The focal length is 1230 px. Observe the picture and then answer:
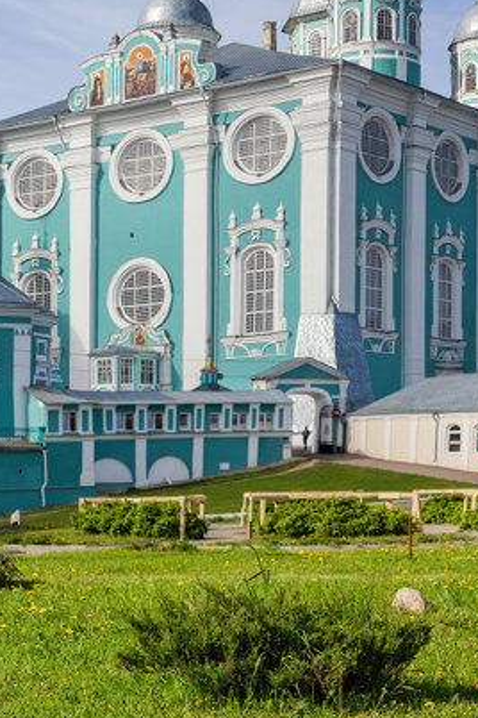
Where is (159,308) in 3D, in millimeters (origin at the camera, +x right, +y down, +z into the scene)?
(-3691, -2366, 56970)

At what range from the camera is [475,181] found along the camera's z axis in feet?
201

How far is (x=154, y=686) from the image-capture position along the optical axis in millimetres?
7195

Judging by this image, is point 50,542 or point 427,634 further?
point 50,542

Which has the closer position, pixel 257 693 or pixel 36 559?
pixel 257 693

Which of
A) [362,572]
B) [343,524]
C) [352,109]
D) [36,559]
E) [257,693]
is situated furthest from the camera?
[352,109]

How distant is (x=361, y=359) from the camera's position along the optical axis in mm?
51262

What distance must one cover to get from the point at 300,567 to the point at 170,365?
1592 inches

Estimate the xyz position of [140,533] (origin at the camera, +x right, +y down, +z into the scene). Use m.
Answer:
(-2.06, 3.62, 25.51)

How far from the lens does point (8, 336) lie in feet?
143

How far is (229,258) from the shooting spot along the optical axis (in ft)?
179

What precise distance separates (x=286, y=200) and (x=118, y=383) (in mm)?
11136

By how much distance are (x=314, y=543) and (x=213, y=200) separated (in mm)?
34386

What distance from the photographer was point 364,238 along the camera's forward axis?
53.8m

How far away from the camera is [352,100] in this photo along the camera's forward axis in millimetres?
52175

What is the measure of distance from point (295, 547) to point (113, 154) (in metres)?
40.3

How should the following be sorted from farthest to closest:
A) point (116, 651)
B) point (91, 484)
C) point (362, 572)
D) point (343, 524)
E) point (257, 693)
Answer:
point (91, 484) > point (343, 524) > point (362, 572) > point (116, 651) > point (257, 693)

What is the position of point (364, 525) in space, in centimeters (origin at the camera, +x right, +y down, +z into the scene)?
(243, 322, 2367)

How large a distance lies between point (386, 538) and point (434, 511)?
4279mm

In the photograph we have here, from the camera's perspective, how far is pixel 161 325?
186 feet

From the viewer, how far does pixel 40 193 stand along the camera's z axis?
62.4 metres

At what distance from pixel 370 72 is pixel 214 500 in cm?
2431

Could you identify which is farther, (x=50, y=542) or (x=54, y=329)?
(x=54, y=329)
